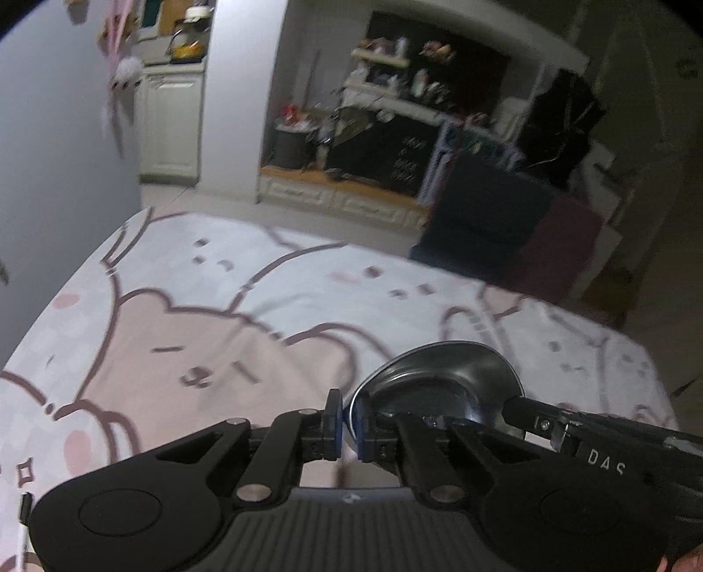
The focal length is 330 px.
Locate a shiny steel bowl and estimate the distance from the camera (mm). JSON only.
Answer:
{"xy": [440, 374], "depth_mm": 209}

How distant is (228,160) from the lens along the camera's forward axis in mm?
1851

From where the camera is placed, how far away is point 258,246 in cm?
50.5

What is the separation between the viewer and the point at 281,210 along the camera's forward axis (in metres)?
2.04

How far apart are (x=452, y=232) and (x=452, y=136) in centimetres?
91.3

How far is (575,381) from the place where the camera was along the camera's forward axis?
463mm

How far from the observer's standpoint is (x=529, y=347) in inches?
19.33

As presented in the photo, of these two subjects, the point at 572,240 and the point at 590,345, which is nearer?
the point at 590,345

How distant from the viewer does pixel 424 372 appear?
207 mm

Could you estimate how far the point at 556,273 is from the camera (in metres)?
1.92

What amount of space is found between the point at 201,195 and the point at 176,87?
2.665 ft

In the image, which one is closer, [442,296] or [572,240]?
[442,296]

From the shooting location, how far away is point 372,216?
207.9cm

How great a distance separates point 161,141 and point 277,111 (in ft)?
2.82

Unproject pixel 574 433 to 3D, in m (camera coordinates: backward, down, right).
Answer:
(-0.150, 0.064, 0.129)

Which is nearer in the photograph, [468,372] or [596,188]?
[468,372]

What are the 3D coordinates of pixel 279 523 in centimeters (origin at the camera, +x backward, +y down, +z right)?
(-5.1, 3.7, -1.3)

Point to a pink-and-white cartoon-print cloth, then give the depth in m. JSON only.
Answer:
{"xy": [220, 308], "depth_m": 0.401}

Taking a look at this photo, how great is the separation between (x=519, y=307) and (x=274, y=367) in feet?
1.49
